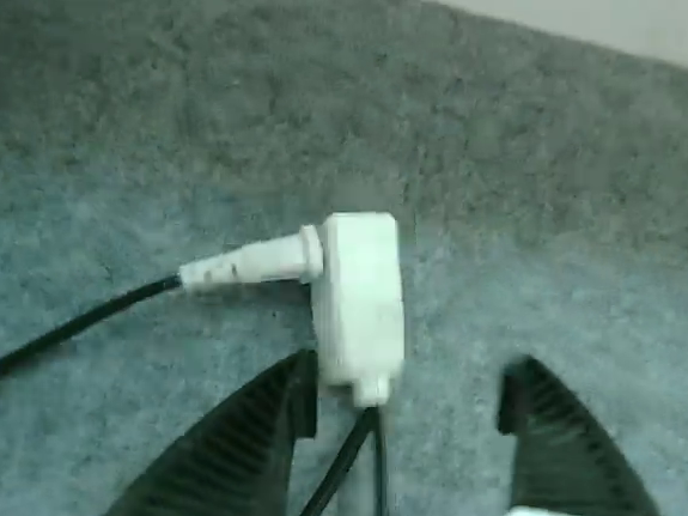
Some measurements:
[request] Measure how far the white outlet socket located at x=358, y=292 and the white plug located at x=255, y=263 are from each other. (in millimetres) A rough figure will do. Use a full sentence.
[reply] The actual distance between the white outlet socket located at x=358, y=292 and the white plug located at x=255, y=263 is close to 33mm.
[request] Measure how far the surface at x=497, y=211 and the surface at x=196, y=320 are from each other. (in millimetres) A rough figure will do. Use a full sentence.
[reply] The actual distance between the surface at x=497, y=211 and the surface at x=196, y=320 is close to 126mm.
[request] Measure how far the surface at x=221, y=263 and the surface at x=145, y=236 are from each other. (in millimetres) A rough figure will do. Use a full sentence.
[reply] The actual distance between the surface at x=221, y=263 and the surface at x=145, y=236 is close to 42mm.
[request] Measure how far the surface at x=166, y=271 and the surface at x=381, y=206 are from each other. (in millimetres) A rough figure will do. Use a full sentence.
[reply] The actual distance between the surface at x=166, y=271 and the surface at x=381, y=206 is close to 83mm.
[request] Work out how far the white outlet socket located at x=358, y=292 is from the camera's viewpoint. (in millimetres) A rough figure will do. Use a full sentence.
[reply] The white outlet socket located at x=358, y=292 sits 156mm from the camera.
